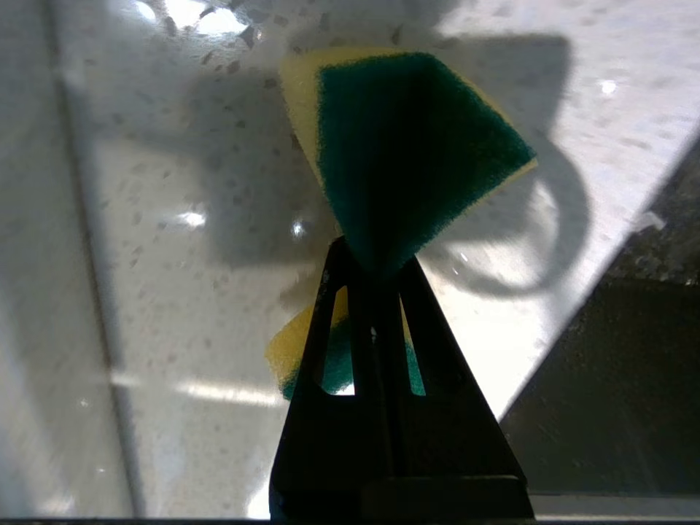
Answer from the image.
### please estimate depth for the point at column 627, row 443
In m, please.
It's roughly 0.323 metres from the lens.

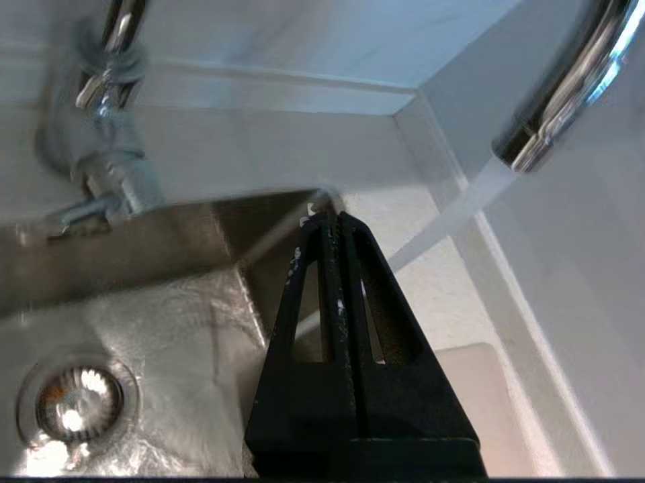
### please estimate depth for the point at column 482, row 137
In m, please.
It's roughly 0.515 metres from the lens.

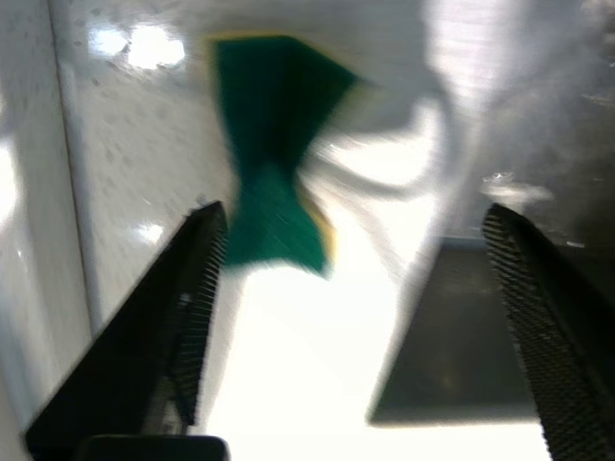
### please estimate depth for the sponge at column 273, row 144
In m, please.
It's roughly 0.163 metres from the lens.

